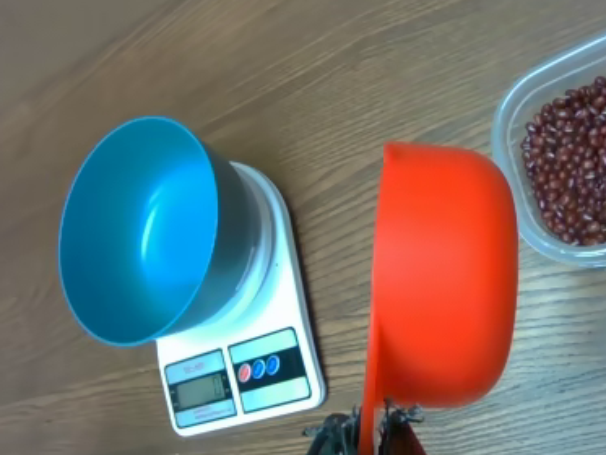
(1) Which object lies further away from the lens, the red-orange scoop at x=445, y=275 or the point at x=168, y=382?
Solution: point at x=168, y=382
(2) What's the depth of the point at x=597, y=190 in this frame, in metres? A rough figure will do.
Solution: 0.28
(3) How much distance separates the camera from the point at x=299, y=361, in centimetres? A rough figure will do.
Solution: 40
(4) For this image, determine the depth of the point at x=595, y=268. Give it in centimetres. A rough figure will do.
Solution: 31
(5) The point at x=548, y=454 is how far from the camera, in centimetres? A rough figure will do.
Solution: 30
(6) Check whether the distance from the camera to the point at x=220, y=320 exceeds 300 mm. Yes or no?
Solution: yes
